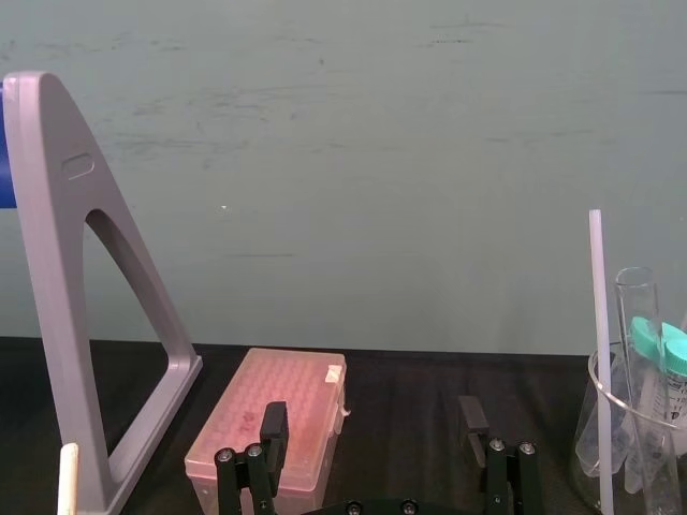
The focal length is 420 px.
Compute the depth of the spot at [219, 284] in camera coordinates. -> about 0.749 m
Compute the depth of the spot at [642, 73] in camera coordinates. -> about 0.542 m
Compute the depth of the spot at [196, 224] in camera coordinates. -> about 0.699 m
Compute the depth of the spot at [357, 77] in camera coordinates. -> about 0.574 m
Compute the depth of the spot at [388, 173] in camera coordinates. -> about 0.628 m
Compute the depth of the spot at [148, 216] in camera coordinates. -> about 0.701 m
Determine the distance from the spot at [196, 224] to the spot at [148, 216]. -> about 0.083 m
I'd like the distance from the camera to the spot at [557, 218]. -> about 0.635 m
